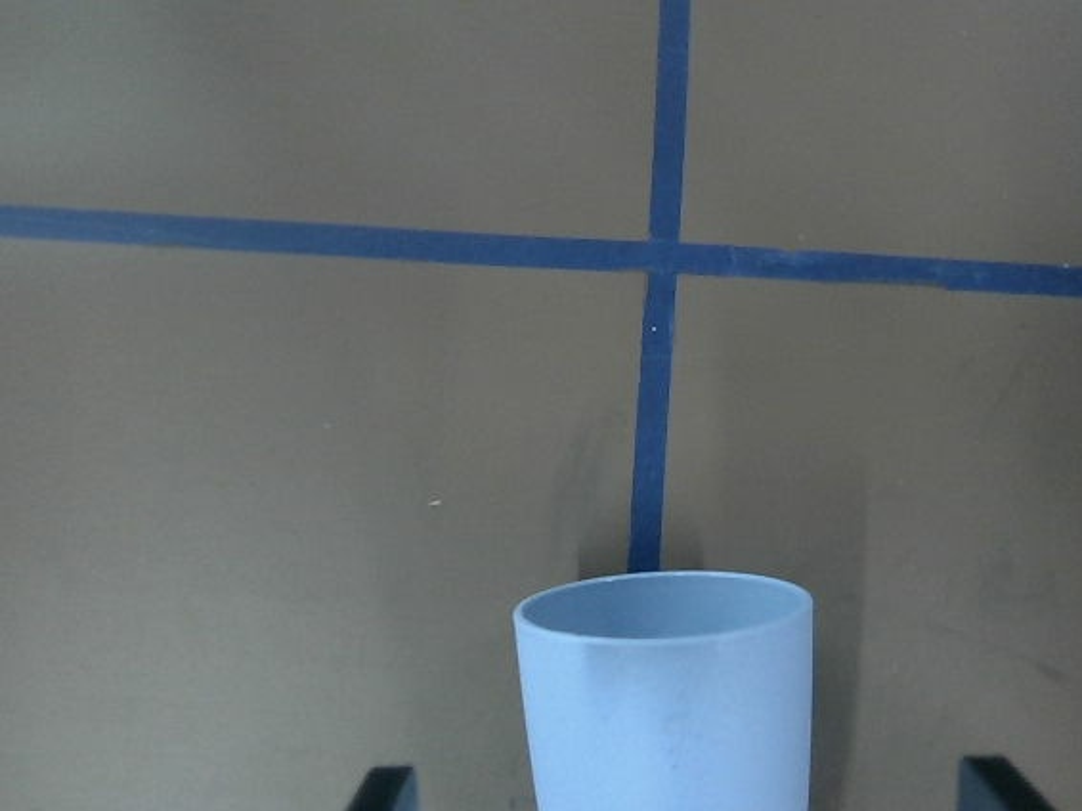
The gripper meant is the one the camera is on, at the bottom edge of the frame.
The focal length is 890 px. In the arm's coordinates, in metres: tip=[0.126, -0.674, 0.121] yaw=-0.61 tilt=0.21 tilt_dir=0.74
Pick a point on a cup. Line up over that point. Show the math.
Cup: pixel (668, 746)
Spot straight below the gripper: (662, 733)
Offset right in the picture: about 0.002 m
Offset up in the picture: about -0.002 m
Picture right, in the arm's axes = (cos(yaw), sin(yaw)) = (cos(-0.61), sin(-0.61)) = (0.820, -0.573)
Picture up, in the arm's axes = (-sin(yaw), cos(yaw)) = (0.573, 0.820)
Move = offset right * picture right + offset up * picture up = 0.002 * (0.820, -0.573) + (-0.002) * (0.573, 0.820) = (0.000, -0.003) m
New position = tip + move = (0.126, -0.674) + (0.000, -0.003) = (0.126, -0.677) m
Length of the move = sqrt(0.000^2 + (-0.003)^2) = 0.003 m
Lined up already (within 0.02 m)? 0.003 < 0.02, so yes
